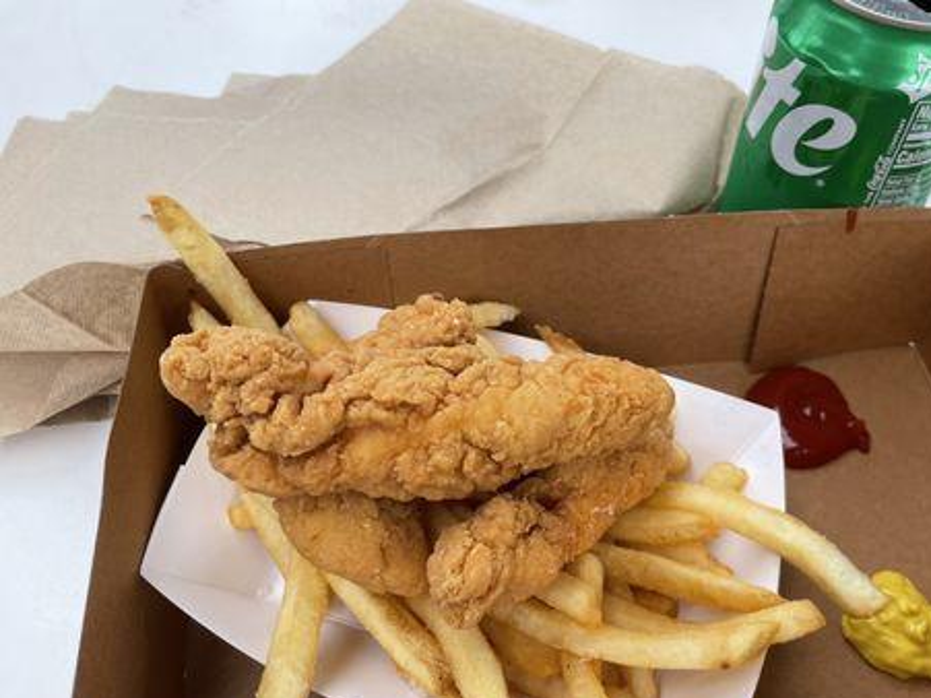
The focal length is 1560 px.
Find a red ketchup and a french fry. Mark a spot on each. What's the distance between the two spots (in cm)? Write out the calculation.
Red ketchup: at (810, 416), depth ~ 44.3 cm
French fry: at (380, 622), depth ~ 34.3 cm
Gap in the image plane ~ 12.0 cm
Depth gap = 44.3 - 34.3 = 10.0 cm
Straight-line distance = sqrt(gap in the image plane**2 + depth gap**2) = sqrt(12.0**2 + 10.0**2) = 15.6 cm
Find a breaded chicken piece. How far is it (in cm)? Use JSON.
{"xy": [401, 414], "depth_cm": 32.2}
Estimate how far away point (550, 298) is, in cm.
42.1
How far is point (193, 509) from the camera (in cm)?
37.3
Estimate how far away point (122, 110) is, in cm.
48.2
